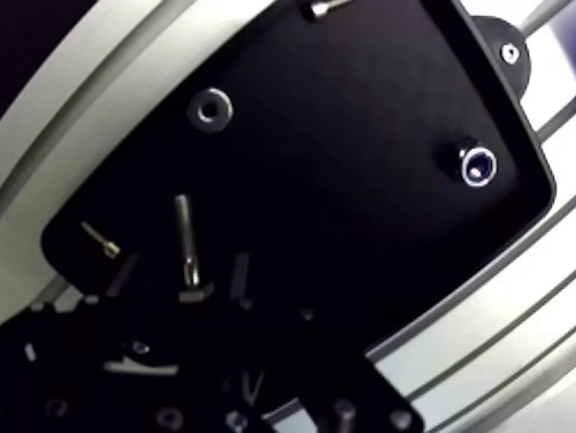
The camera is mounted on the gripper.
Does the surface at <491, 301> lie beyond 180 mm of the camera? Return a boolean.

True

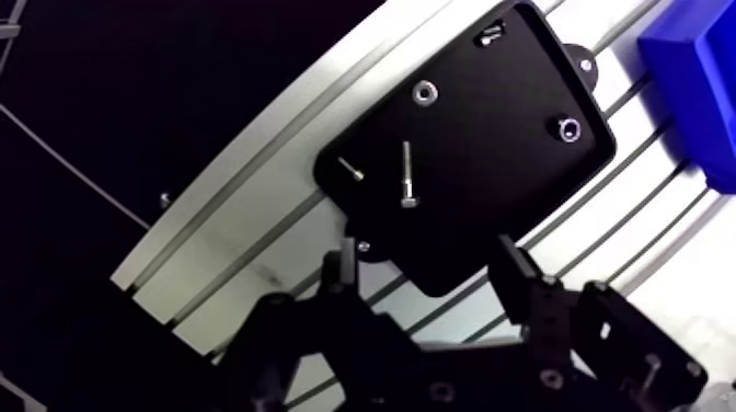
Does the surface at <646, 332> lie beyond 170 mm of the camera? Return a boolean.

False

